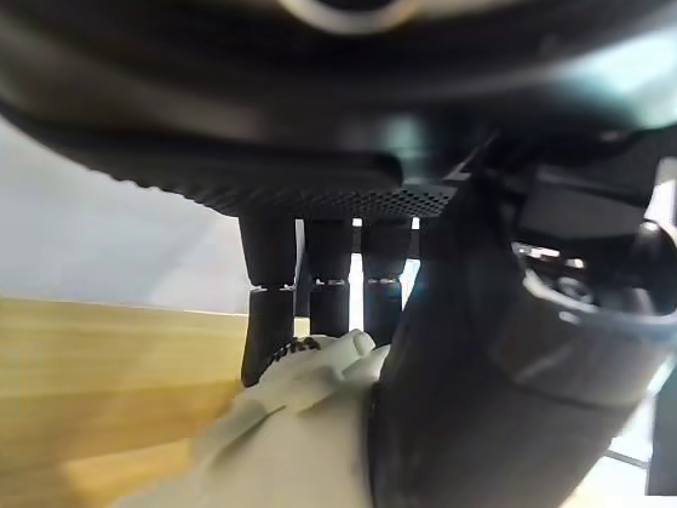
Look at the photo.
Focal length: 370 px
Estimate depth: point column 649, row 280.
5.5 centimeters.

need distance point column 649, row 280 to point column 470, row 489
Best guess: 4.7 centimeters.

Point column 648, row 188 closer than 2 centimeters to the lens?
no

